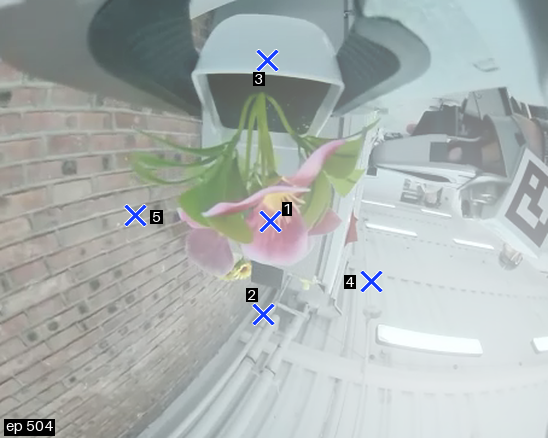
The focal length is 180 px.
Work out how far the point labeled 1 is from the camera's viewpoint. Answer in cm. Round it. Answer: 10 cm
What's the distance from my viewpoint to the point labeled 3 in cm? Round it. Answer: 7 cm
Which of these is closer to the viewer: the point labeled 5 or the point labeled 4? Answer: the point labeled 5
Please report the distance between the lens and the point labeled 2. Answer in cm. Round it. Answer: 184 cm
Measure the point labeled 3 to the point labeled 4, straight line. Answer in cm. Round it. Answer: 324 cm
